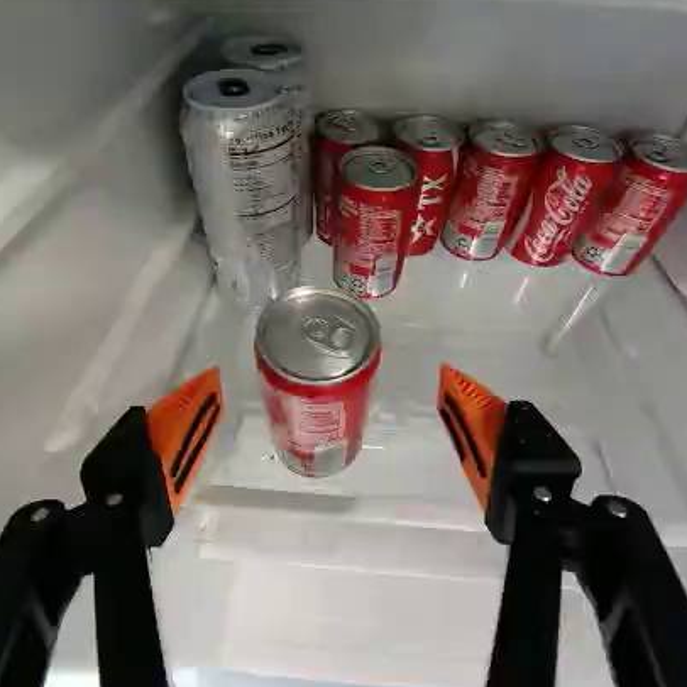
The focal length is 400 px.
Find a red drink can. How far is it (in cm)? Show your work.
Position in the image: (315, 398)
Edge pixels: (259, 382), (373, 382)
Size in pixels = 373 - 259 = 114 px
True size ≈ 4.9 cm
Distance = focal length * true size / size in pixels = 400 * 4.9 / 114 = 17.2 cm
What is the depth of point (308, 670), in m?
0.453
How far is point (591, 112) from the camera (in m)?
0.300
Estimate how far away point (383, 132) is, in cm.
30.9
